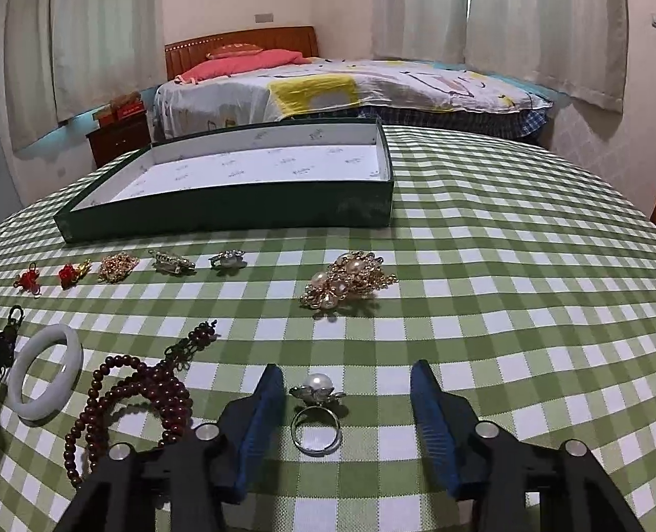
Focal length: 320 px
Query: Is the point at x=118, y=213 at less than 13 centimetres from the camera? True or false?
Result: false
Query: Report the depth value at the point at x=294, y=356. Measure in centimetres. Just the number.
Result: 13.7
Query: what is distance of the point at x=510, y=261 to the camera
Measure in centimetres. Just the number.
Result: 18.3
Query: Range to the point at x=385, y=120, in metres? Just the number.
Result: 0.733
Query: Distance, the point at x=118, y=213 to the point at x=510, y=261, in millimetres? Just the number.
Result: 303
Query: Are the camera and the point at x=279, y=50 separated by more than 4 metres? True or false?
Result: false
